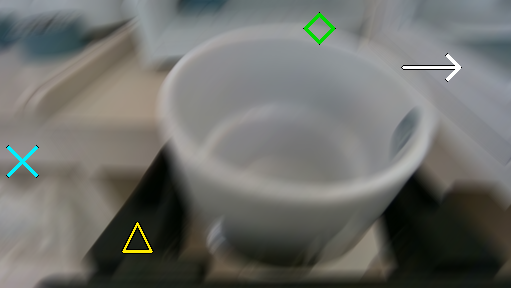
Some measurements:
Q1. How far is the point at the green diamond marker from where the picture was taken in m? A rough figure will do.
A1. 0.39 m.

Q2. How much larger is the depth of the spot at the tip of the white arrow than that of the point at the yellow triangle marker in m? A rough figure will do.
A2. 0.15 m.

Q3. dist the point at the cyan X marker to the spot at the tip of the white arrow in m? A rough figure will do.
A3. 0.59 m.

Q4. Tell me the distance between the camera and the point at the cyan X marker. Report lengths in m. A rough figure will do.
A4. 0.41 m.

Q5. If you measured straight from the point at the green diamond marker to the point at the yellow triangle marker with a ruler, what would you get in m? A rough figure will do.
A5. 0.40 m.

